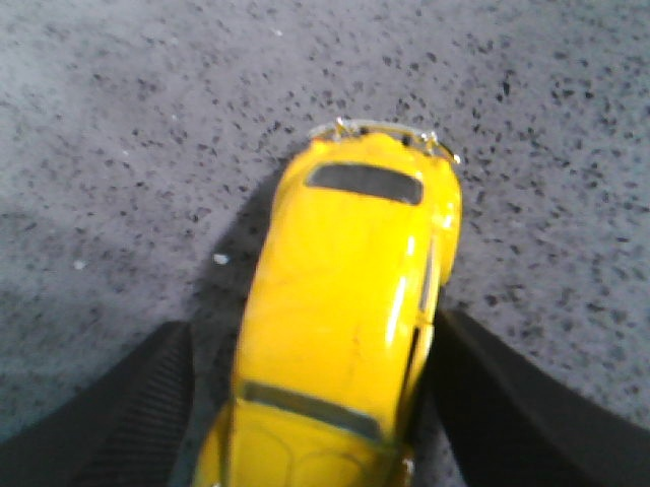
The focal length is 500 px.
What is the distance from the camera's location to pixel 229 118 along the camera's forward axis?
165mm

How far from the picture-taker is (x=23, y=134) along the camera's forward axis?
0.179m

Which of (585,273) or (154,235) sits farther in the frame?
(154,235)

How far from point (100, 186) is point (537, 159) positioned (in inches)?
5.46

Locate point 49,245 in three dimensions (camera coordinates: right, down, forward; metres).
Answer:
(-0.090, 0.008, 0.164)

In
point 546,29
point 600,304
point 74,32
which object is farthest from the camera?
point 74,32

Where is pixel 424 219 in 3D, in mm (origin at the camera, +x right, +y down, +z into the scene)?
(22, 0, 113)

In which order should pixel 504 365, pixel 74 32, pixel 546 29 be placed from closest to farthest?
pixel 504 365
pixel 546 29
pixel 74 32

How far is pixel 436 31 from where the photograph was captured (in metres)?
0.162

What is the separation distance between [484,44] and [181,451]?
0.152m

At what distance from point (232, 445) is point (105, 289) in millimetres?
76

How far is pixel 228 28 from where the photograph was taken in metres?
0.175

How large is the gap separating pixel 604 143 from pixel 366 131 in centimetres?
6.9

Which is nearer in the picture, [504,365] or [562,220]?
[504,365]

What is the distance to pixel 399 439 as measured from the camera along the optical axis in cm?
10.3

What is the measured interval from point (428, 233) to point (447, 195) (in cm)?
1.5

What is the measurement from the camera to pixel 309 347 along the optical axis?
105 millimetres

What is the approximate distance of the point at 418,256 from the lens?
0.110 meters

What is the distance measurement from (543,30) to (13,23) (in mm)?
196

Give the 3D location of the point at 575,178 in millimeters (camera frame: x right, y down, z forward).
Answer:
(72, -12, 145)

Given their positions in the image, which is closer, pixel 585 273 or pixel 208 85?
pixel 585 273

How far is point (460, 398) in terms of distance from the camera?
0.099 m

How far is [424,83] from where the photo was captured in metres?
0.158
